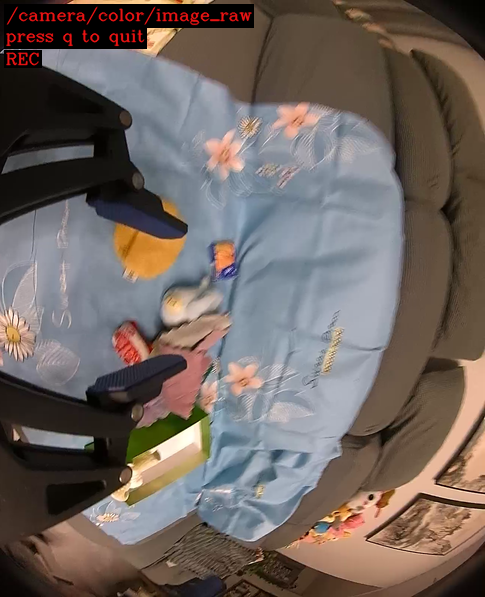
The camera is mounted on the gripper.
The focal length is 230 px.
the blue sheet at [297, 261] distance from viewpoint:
0.441 meters
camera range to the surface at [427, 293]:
0.440 meters
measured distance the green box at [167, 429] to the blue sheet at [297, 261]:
0.426 meters
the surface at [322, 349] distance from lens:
0.442 meters
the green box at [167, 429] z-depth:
0.384 meters
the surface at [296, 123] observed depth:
0.368 meters
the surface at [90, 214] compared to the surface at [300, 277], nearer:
The surface at [90, 214]
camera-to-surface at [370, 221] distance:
0.374 meters
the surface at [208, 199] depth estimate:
0.413 meters
